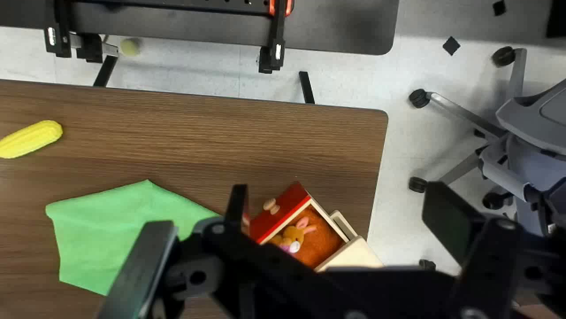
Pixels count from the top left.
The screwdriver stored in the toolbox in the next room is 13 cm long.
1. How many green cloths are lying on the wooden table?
There is one green cloth on the wooden table.
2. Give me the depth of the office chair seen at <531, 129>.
0.824 m
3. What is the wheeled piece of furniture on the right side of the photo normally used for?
Sitting at a desk
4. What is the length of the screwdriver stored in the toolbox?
The screwdriver is 13 cm long.
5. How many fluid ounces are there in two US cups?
There are 16 US fluid ounces in two US cups.
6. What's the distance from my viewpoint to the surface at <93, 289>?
0.535 m
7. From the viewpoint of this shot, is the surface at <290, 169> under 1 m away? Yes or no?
Yes
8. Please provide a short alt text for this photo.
Robot gripper above a wooden table with assorted objects
